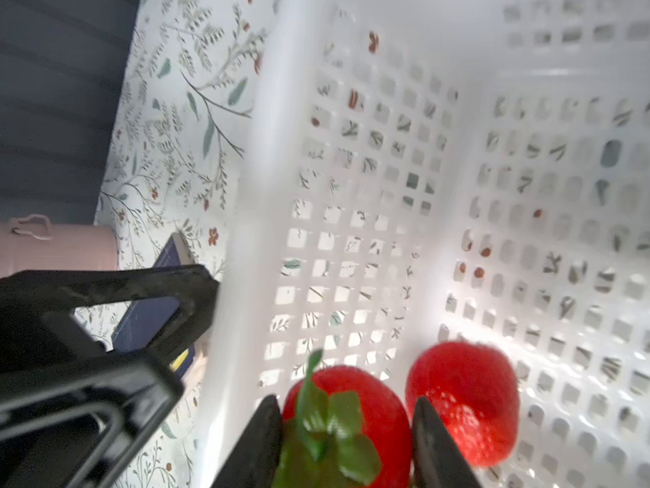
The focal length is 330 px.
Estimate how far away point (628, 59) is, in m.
0.134
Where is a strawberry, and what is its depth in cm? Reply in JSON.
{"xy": [343, 471], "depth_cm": 7.5}
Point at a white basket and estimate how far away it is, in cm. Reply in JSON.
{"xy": [581, 96], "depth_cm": 14.7}
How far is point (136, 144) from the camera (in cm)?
41.1
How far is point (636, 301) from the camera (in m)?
0.132
